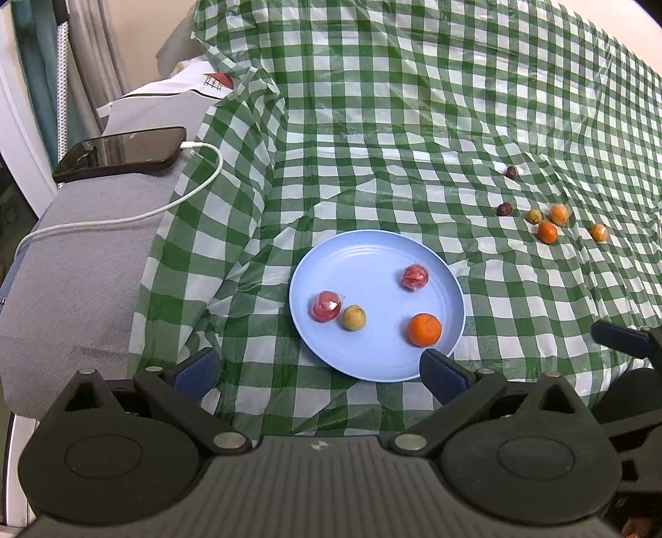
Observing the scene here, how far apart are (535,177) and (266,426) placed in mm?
664

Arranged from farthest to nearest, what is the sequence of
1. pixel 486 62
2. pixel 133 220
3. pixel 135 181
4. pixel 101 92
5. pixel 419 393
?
pixel 101 92 > pixel 486 62 > pixel 419 393 > pixel 135 181 > pixel 133 220

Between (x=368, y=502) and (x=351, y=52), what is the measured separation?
0.68 m

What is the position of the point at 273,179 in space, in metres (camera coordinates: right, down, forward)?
(-0.079, -0.156, 0.483)

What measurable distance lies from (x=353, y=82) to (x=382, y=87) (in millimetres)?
62

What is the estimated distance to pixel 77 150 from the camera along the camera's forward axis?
258 mm

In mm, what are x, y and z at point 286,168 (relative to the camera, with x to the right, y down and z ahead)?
(-61, -186, 510)

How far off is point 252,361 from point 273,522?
10.90 inches

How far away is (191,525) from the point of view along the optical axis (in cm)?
3.4

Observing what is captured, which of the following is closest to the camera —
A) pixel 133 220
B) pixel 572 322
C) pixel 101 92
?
pixel 133 220

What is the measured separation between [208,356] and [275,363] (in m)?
0.19

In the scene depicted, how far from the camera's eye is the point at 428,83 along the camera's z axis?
1.698ft

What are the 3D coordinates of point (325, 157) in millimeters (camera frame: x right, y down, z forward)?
(8, -214, 531)

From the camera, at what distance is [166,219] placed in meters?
0.26

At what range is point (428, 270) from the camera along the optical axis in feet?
1.20

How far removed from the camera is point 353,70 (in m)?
0.52

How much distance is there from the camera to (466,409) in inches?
2.74

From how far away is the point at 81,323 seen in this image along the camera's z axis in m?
0.17

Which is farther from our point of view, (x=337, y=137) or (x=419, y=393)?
(x=337, y=137)

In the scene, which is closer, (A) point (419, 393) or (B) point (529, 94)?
(A) point (419, 393)

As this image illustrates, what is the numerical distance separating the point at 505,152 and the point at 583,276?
1.087 feet

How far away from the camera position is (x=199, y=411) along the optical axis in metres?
0.07

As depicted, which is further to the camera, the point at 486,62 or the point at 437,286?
the point at 486,62
